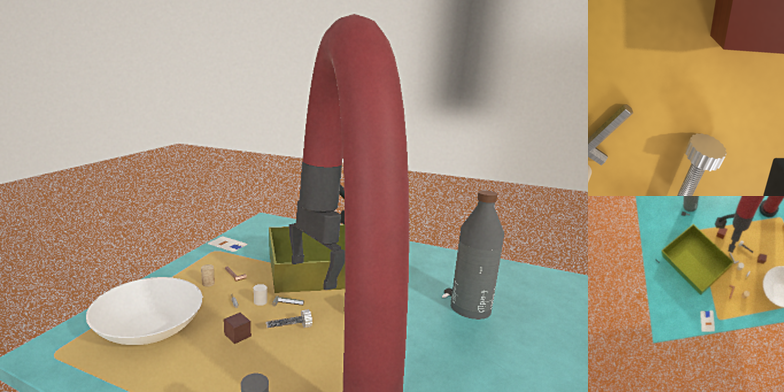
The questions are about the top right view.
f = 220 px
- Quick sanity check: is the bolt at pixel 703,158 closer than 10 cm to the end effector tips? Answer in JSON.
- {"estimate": true}
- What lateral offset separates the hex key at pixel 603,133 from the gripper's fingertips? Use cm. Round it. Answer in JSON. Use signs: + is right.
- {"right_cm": -4}
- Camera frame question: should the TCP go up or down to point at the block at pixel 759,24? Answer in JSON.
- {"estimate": "up"}
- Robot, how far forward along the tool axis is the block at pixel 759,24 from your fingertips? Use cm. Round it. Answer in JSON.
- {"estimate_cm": 3}
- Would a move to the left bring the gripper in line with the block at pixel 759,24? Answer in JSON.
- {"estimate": false}
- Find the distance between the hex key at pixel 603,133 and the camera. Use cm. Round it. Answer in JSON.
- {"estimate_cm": 17}
